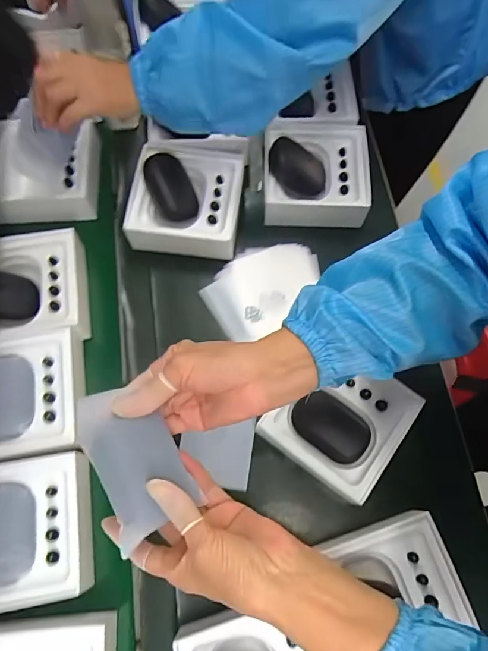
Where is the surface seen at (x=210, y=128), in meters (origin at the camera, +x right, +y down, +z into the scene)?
(-0.038, -0.227, 0.503)

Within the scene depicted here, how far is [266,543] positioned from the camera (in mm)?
287

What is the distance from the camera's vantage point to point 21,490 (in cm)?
43.4

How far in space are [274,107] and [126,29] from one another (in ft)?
0.822

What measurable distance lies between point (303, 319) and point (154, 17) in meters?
0.521

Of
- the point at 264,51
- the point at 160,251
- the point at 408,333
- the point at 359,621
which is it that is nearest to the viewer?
the point at 359,621

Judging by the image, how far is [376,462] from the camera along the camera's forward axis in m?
0.434

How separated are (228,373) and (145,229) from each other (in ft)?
0.952

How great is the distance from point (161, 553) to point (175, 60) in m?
0.463

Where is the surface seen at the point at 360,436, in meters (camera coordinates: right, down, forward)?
(0.128, 0.122, 0.448)

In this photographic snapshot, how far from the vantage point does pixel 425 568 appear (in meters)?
0.398

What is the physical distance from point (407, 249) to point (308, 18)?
0.260m

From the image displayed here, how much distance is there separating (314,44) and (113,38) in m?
0.262

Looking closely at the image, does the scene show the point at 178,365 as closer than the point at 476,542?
Yes

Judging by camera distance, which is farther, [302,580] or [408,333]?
[408,333]

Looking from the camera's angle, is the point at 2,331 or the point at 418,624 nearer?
the point at 418,624

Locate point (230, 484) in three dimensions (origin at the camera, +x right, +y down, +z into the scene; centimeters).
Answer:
(-1.5, 18.0, 46.2)

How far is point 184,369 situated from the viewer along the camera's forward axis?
1.020ft

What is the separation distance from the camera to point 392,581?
0.405 meters

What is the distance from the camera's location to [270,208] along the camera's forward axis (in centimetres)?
55.3

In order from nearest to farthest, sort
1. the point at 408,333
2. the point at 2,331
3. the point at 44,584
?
1. the point at 408,333
2. the point at 44,584
3. the point at 2,331

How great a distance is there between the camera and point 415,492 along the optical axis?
2.492 feet

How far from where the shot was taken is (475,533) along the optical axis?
712 millimetres
